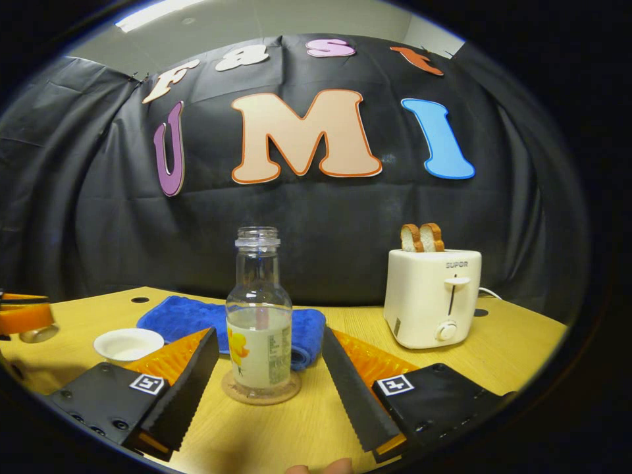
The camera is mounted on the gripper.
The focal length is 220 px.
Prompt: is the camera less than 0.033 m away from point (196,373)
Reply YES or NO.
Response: NO

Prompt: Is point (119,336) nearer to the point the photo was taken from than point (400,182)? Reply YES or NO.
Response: YES

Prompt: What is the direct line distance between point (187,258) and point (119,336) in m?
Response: approx. 0.444 m

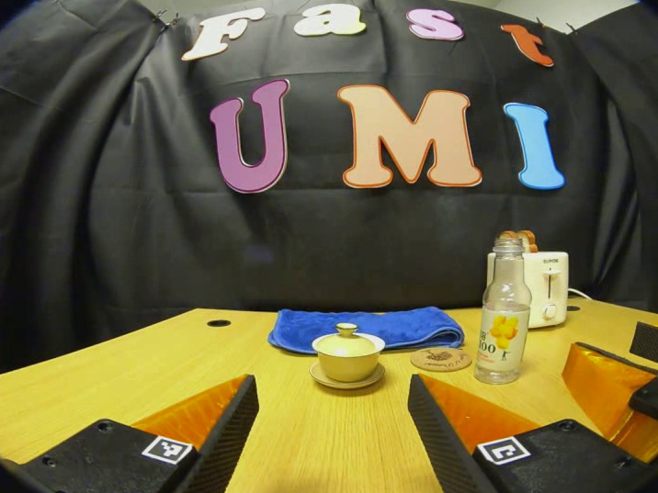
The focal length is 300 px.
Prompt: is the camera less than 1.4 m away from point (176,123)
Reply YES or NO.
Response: YES

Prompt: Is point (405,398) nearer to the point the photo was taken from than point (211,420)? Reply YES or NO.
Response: NO

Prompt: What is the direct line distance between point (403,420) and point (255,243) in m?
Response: approx. 0.576 m

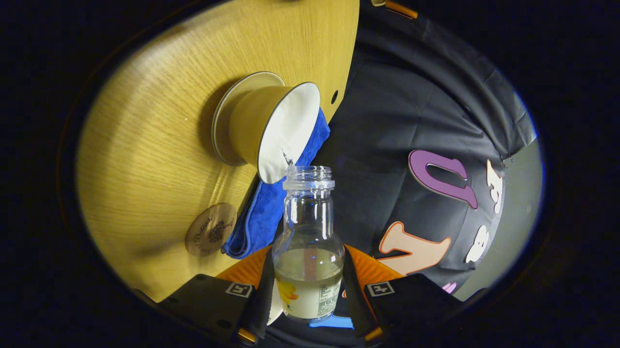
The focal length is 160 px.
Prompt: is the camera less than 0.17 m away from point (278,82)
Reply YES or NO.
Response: YES

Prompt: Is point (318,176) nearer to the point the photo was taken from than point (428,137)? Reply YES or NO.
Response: YES

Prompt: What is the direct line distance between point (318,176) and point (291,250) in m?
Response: approx. 0.063 m

